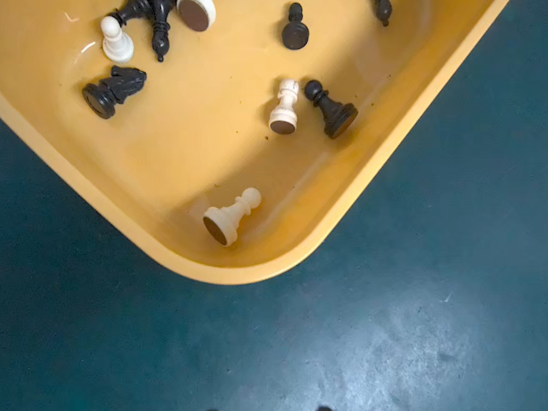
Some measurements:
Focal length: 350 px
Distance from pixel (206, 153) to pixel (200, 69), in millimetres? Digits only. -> 46
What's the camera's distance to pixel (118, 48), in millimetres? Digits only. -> 191
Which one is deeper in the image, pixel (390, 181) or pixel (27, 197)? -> pixel (390, 181)
